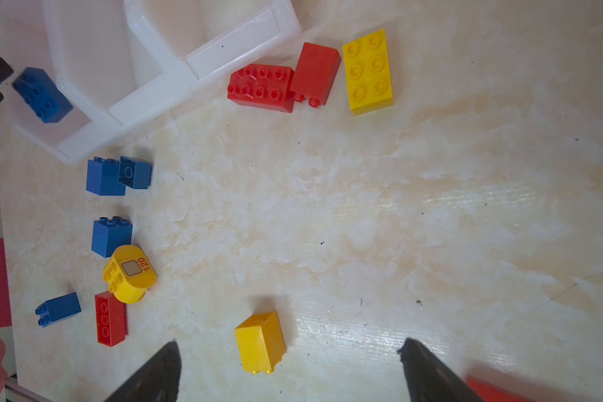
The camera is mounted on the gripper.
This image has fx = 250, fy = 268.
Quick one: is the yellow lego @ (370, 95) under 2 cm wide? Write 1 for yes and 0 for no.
0

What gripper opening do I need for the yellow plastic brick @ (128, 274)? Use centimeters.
Best guess: 6 cm.

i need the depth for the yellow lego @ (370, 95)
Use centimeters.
Somewhere near 19 cm.

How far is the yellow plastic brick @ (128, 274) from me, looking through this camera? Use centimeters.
I'd estimate 30 cm.

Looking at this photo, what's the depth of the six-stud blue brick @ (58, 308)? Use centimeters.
39 cm.

